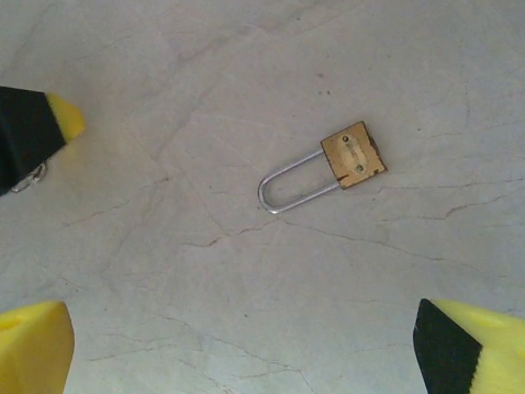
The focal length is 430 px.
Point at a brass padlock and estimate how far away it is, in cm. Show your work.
Location: (349, 150)
Opposite edges: (259, 200), (375, 144)
Size in the image = sqrt((375 - 259)**2 + (200 - 144)**2) = 129 px
Physical size ~ 7.5 cm
Distance from the camera = focal length * physical size / size in the image = 430 * 7.5 / 129 = 25.0 cm
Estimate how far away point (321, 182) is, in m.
0.25
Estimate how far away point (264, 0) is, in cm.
27.1
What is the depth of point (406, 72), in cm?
23.2
